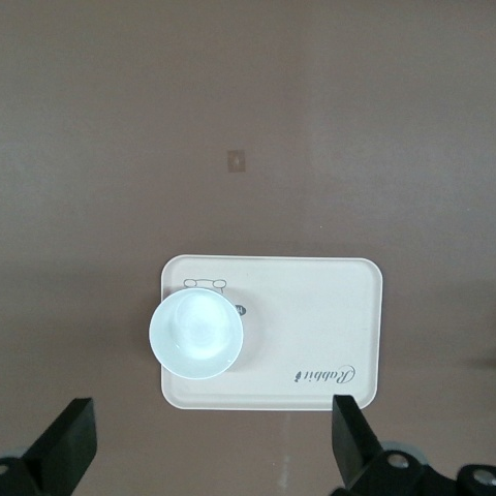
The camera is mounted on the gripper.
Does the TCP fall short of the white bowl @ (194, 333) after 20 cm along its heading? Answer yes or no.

Yes

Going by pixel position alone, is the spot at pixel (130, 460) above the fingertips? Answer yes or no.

No.

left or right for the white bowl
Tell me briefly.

My answer: left.

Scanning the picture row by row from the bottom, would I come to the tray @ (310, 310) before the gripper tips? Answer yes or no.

No.

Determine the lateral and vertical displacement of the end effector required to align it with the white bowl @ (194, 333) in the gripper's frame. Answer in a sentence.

Move the gripper 5 cm left and 8 cm down.

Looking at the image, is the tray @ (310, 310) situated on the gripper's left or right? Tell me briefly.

Right, as far as I can tell.

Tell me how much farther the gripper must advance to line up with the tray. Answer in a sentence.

I'd say 40 cm.

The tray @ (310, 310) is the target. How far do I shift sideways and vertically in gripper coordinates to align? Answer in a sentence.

The alignment correction needed for the tray @ (310, 310) in the end effector's frame is 11 cm right and 5 cm down.

